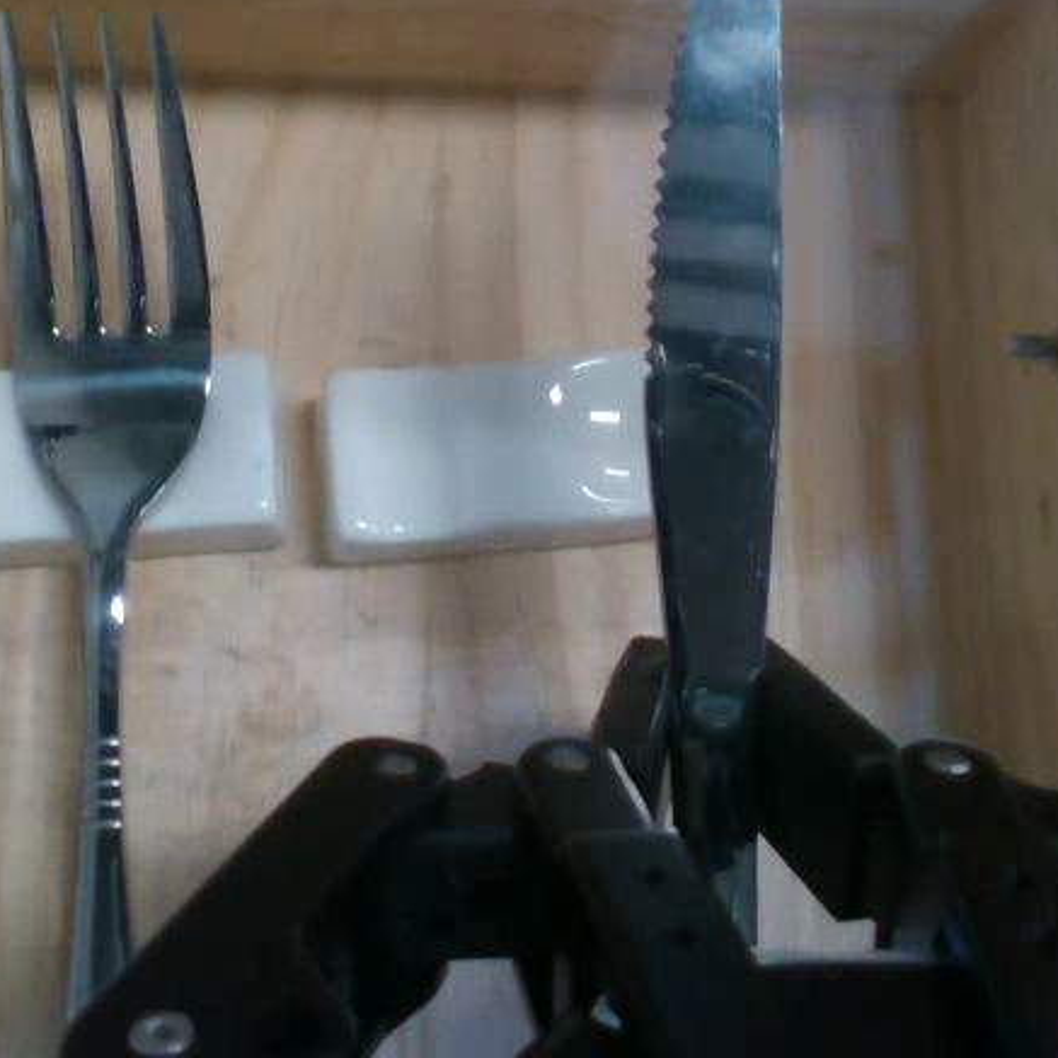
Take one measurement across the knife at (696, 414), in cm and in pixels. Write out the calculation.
True size ≈ 1.5 cm
Edge pixels: (646, 413), (774, 416)
Apparent size = √((774 - 646)² + (416 - 413)²) = 128 px
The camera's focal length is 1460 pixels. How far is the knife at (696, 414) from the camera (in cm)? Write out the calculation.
Distance from the camera = focal length · true size / apparent size = 1460 · 1.5 / 128 = 17.1 cm
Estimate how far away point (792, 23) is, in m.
0.265
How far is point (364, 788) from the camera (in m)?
0.136
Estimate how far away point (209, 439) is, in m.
0.250
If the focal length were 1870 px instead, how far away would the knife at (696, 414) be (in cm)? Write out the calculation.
Distance from the camera = focal length · true size / apparent size = 1870 · 1.5 / 128 = 21.9 cm
